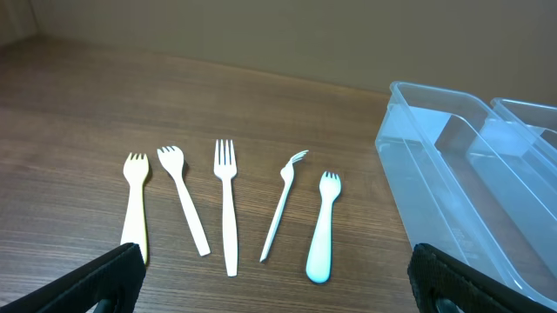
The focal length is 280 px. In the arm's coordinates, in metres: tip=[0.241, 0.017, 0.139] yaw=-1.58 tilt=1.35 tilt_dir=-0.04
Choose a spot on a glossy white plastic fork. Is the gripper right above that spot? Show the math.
Glossy white plastic fork: at (318, 266)
Going straight down, the gripper lands: below the image
Offset right in the image ≈ 0.060 m
Offset up in the image ≈ 0.087 m
Image right, in the arm's axes = (cos(yaw), sin(yaw)) = (cos(-1.58), sin(-1.58)) = (-0.009, -1.000)
Image up, in the arm's axes = (-sin(yaw), cos(yaw)) = (1.000, -0.009)
Move = offset right * image right + offset up * image up = 0.060 * (-0.009, -1.000) + 0.087 * (1.000, -0.009) = (0.086, -0.061) m
Goal = tip + move = (0.241, 0.017) + (0.086, -0.061) = (0.327, -0.044) m
Length of the move = sqrt(0.086^2 + (-0.061)^2) = 0.105 m
Lined up (within 0.02 m)? 0.105 >= 0.02, so no
